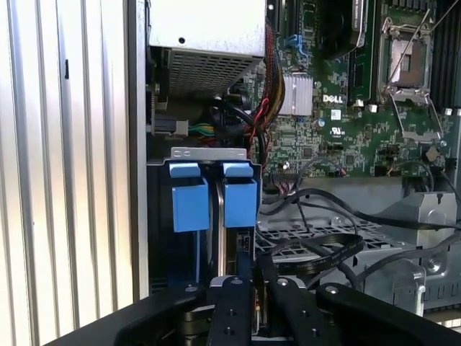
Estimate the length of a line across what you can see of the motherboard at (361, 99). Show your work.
True size ≈ 18.1 cm
Edges: (361, 176), (363, 15)
Size in the image = √((363 - 361)² + (176 - 15)²) = 161 px
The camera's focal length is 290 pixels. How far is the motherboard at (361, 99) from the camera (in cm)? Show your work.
Depth = focal length · true size / size in the image = 290 · 18.1 / 161 = 32.6 cm
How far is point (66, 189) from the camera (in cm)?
29.3
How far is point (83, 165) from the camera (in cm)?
29.6
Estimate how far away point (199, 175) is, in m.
0.161
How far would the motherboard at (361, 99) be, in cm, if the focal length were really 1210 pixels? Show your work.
Depth = focal length · true size / size in the image = 1210 · 18.1 / 161 = 136.0 cm
